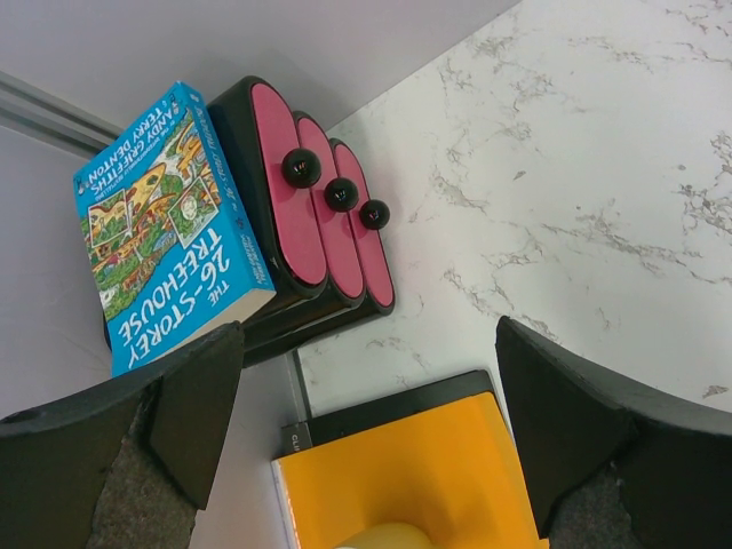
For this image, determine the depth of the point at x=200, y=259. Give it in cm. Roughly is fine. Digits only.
30
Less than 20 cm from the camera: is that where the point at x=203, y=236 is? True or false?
False
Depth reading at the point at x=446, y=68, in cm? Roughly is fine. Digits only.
47
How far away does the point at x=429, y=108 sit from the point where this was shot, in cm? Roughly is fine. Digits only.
48
